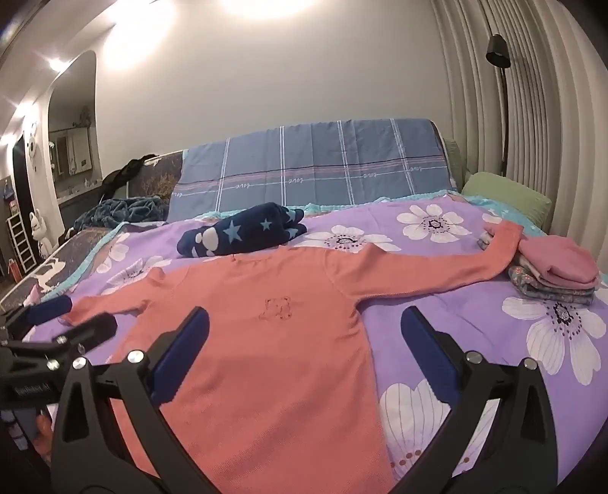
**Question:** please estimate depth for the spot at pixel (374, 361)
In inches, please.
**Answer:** 9 in, roughly.

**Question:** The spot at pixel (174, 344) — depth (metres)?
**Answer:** I'd estimate 0.08 m.

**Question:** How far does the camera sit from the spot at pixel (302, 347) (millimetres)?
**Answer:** 272 mm.

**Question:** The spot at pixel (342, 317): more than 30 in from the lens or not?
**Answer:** nope

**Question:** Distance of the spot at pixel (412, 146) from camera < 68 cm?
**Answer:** nope

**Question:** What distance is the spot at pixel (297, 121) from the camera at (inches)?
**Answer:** I'd estimate 50 in.

